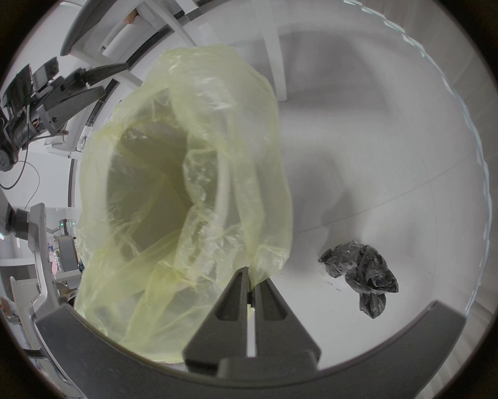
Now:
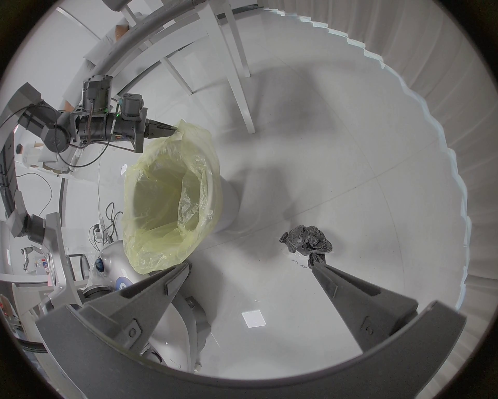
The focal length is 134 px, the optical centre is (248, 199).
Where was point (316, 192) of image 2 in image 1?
[367, 191]
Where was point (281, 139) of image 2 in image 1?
[322, 112]
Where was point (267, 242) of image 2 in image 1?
[297, 253]
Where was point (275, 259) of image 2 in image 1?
[303, 275]
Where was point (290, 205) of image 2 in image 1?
[332, 206]
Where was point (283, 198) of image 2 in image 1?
[324, 196]
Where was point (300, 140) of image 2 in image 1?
[348, 117]
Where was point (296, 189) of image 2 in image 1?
[341, 184]
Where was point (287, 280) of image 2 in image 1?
[312, 300]
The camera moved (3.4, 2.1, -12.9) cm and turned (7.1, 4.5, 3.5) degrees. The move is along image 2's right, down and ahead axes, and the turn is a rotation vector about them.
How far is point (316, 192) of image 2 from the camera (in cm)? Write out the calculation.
Match in image 1: (367, 191)
Lens distortion: too large to triangulate
Estimated depth ≈ 38.9 cm
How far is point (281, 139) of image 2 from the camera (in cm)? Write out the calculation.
Match in image 1: (322, 112)
Lens distortion: too large to triangulate
Estimated depth ≈ 43.9 cm
